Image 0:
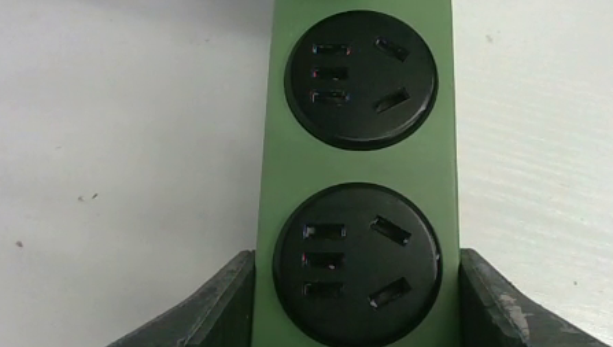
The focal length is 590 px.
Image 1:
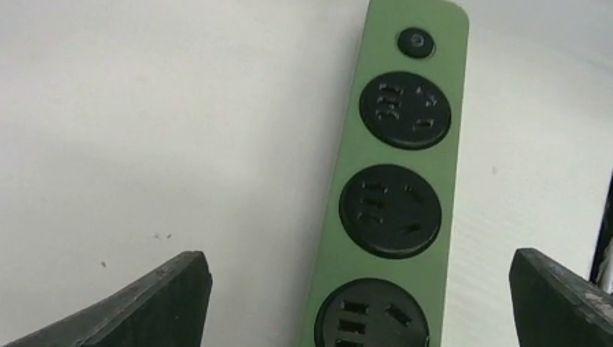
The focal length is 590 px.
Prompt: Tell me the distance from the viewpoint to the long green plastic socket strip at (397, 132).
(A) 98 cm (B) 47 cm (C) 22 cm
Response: (C) 22 cm

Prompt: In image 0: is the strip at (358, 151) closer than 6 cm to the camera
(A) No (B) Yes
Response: (A) No

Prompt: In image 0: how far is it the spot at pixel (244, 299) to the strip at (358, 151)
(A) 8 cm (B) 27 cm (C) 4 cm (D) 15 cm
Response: (C) 4 cm

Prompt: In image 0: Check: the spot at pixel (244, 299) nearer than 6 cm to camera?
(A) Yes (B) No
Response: (B) No

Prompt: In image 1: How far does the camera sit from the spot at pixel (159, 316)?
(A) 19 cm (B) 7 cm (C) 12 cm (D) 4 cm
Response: (C) 12 cm

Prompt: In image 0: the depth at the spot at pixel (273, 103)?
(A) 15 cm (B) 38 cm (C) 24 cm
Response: (A) 15 cm

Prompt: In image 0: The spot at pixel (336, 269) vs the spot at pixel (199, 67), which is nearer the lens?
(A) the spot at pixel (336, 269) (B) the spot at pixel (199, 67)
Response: (A) the spot at pixel (336, 269)

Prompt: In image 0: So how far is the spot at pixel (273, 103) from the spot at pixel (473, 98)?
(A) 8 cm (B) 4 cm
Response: (A) 8 cm

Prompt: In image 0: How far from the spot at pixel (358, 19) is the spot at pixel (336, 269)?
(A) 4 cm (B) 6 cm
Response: (B) 6 cm

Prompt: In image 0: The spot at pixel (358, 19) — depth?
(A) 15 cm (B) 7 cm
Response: (A) 15 cm

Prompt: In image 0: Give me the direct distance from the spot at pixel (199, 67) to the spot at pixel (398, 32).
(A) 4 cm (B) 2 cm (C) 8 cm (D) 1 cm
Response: (C) 8 cm

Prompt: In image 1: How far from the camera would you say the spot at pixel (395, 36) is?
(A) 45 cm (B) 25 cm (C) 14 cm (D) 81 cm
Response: (B) 25 cm

